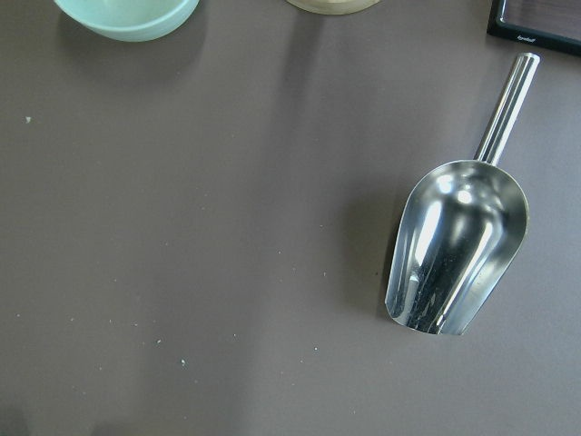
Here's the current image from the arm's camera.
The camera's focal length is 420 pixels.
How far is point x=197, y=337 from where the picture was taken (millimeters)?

359 mm

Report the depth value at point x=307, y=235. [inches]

15 in

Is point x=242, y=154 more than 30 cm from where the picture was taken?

yes

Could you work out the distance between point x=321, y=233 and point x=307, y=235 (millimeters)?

13 mm

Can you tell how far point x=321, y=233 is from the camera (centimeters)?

37 cm

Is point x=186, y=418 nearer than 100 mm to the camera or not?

no

